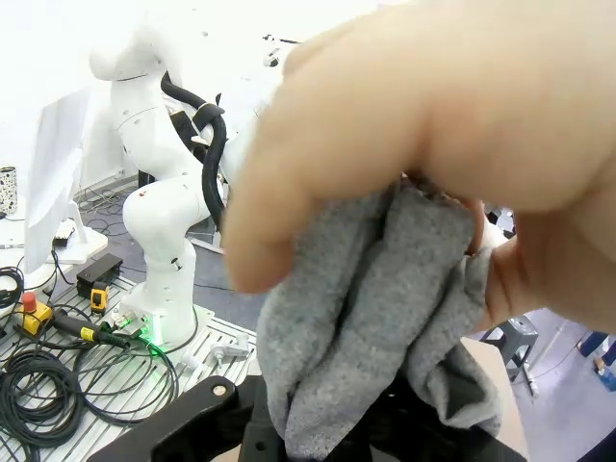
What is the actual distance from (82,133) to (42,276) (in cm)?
50.7

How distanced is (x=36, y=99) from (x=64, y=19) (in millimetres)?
580

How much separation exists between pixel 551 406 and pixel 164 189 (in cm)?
261.1

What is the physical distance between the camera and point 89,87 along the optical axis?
0.824 meters

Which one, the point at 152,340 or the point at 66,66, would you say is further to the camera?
the point at 66,66

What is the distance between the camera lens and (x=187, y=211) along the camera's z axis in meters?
0.625

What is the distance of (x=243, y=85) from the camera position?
202.9cm

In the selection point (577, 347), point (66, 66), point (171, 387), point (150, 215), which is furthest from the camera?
point (577, 347)

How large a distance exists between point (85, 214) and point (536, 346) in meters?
4.107

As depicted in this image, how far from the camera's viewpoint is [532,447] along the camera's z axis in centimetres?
147.4

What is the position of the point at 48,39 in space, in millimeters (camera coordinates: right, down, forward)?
(-1695, -1306, 1533)

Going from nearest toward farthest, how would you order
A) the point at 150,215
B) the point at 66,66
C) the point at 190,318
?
the point at 150,215 → the point at 190,318 → the point at 66,66

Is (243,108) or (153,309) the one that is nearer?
(153,309)

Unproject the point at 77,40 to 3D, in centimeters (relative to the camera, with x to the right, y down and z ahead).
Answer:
(-164.0, -141.5, 179.1)

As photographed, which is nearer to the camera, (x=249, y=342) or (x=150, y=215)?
(x=150, y=215)

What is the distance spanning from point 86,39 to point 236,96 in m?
1.321

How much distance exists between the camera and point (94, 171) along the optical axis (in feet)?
9.451

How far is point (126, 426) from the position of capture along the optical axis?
0.533m

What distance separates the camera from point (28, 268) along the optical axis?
22.03 inches

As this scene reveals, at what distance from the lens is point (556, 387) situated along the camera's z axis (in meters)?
1.993

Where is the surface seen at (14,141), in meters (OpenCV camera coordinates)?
(-1.946, -0.651, 1.651)

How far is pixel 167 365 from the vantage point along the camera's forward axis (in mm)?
672

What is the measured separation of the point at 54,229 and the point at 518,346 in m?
2.382
